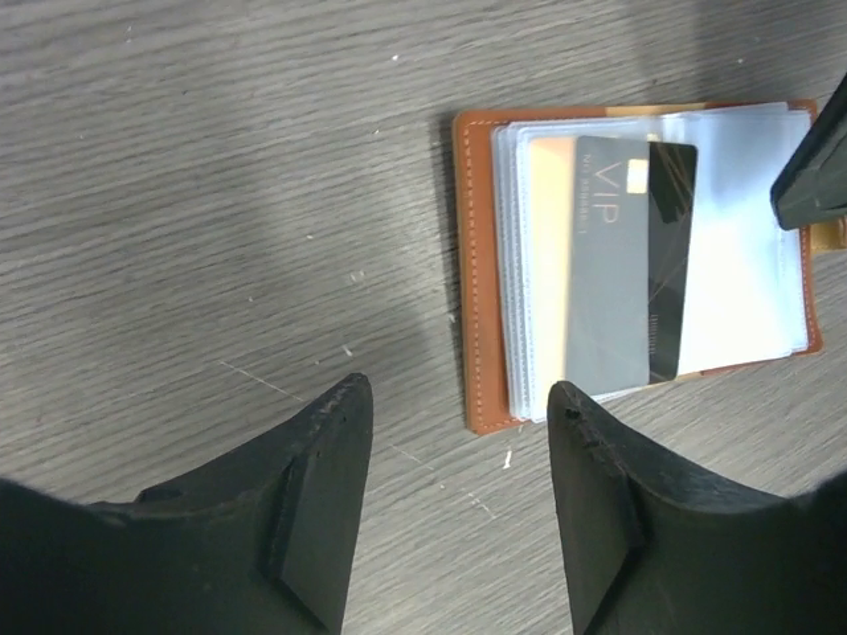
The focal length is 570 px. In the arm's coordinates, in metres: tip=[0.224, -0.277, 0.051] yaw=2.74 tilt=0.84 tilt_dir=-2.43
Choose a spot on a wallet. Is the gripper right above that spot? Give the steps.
Wallet: at (827, 237)
Where the gripper would land: (410, 363)
Error right in the image: about 0.178 m
Error up in the image: about 0.040 m
Image right, in the arm's axes = (cos(yaw), sin(yaw)) = (cos(2.74), sin(2.74)) = (-0.920, 0.391)
Image up, in the arm's axes = (-sin(yaw), cos(yaw)) = (-0.391, -0.920)
Move = error right * image right + error up * image up = 0.178 * (-0.920, 0.391) + 0.040 * (-0.391, -0.920) = (-0.179, 0.033) m
Target = tip + move = (0.224, -0.277) + (-0.179, 0.033) = (0.045, -0.244) m
Length of the move = sqrt((-0.179)^2 + 0.033^2) = 0.182 m
Lined up (within 0.02 m)? 0.182 >= 0.02, so no
